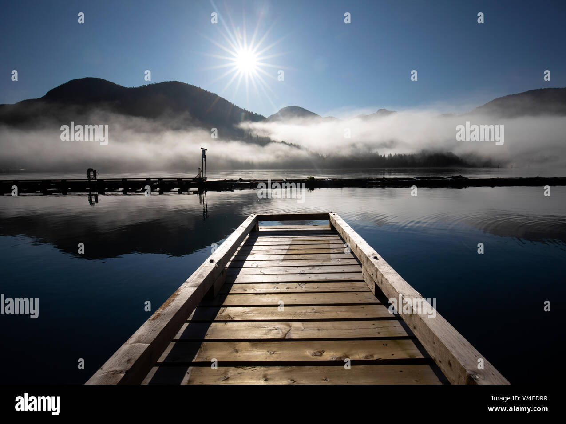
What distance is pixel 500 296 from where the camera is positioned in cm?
750

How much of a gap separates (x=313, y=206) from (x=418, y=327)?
74.3ft

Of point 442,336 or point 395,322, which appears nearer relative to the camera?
point 442,336

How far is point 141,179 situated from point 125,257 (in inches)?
1781

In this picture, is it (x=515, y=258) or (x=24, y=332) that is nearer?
(x=24, y=332)

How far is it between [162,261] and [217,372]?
927 centimetres

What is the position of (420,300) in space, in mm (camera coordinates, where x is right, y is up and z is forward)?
(1543, -1005, 3024)

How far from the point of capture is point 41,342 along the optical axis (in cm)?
578

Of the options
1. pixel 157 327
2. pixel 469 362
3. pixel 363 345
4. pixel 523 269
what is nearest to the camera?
pixel 469 362

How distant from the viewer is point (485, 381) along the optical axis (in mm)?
1894

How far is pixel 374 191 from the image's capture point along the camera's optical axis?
127 feet

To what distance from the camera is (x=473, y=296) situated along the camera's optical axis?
24.4ft

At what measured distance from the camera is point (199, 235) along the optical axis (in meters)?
15.5

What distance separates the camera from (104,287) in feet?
27.9

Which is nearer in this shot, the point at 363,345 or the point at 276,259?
the point at 363,345

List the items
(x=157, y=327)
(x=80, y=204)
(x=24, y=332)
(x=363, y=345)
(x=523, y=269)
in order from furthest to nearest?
(x=80, y=204) > (x=523, y=269) > (x=24, y=332) > (x=363, y=345) > (x=157, y=327)

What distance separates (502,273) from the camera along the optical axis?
906 centimetres

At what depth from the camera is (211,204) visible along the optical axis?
2842 cm

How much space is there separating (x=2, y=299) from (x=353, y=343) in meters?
10.1

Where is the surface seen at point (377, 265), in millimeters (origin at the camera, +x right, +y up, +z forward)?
(1455, -834, 4135)

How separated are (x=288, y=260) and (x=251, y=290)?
1784 millimetres

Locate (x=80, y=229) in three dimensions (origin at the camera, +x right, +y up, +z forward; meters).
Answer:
(-13.10, -1.11, 17.15)
